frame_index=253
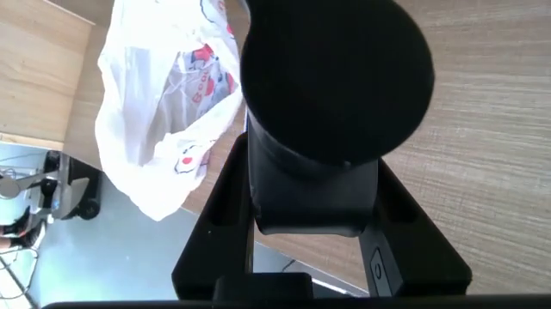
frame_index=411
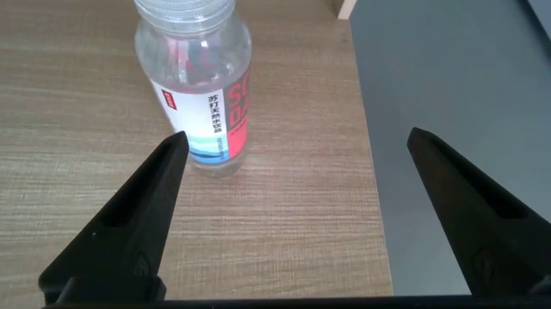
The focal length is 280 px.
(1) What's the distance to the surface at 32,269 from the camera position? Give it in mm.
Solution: The camera's distance to the surface at 32,269 comes out to 223mm.
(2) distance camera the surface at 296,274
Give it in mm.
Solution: The camera's distance to the surface at 296,274 comes out to 246mm.
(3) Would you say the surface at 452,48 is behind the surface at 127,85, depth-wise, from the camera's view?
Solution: yes
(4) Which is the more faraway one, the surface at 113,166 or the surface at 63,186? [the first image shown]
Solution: Of the surface at 113,166 and the surface at 63,186, the one sitting further away is the surface at 63,186.
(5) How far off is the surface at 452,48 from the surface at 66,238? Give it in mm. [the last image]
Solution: The distance separating the surface at 66,238 and the surface at 452,48 is roughly 1787mm.
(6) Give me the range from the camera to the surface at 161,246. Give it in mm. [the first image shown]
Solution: Relative to the camera, the surface at 161,246 sits at a depth of 1509mm.
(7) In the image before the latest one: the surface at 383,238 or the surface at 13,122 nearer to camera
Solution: Comparing the surface at 383,238 with the surface at 13,122, the nearer to the camera is the surface at 383,238.
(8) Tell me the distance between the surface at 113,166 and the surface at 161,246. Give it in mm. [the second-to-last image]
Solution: The distance of the surface at 113,166 from the surface at 161,246 is about 1260mm.
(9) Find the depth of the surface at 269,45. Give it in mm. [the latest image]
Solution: Along the camera's viewing axis, the surface at 269,45 is 327mm out.
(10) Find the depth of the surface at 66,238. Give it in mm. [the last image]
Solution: The surface at 66,238 sits 234mm from the camera.
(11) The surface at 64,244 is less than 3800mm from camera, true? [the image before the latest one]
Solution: yes
